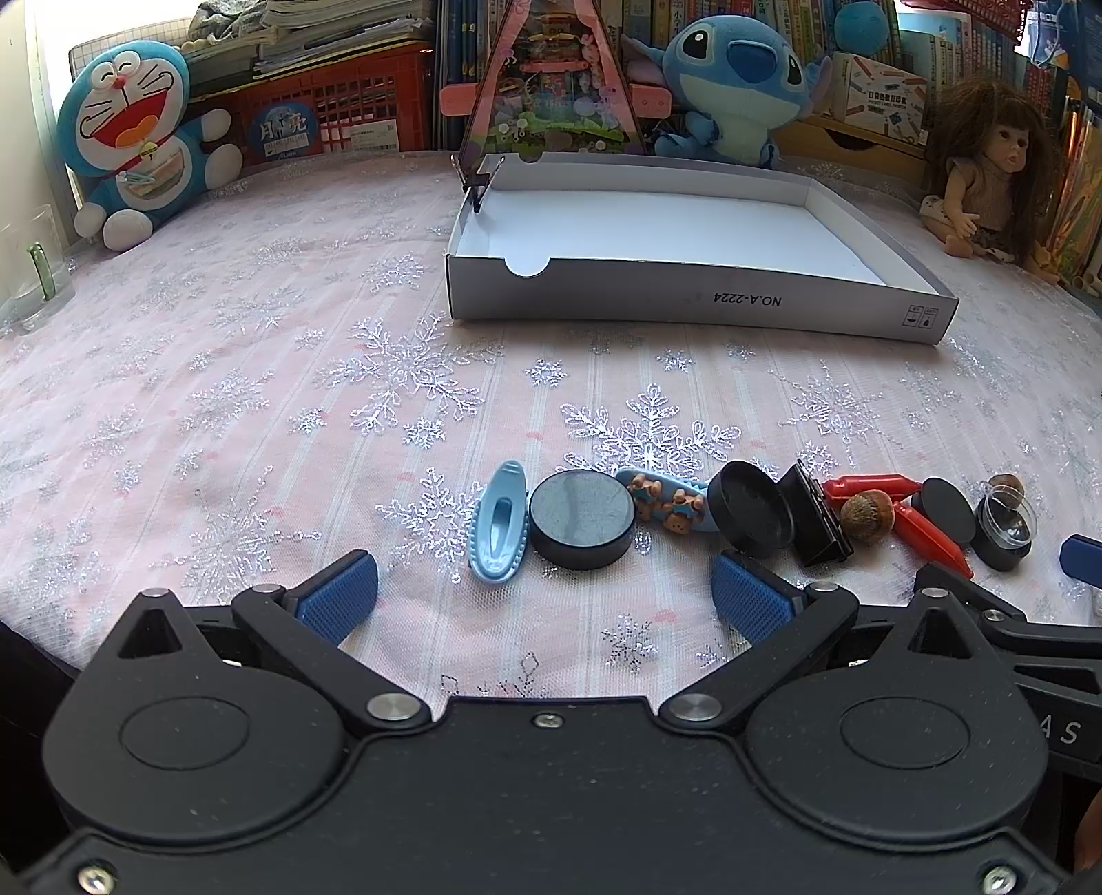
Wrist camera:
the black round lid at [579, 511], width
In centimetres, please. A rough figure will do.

About 3 cm across.

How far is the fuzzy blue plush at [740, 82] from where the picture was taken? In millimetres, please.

The fuzzy blue plush at [740, 82] sits about 366 mm away.

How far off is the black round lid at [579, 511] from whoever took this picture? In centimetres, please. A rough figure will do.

The black round lid at [579, 511] sits about 16 cm away.

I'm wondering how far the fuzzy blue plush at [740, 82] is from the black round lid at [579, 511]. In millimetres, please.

approx 439 mm

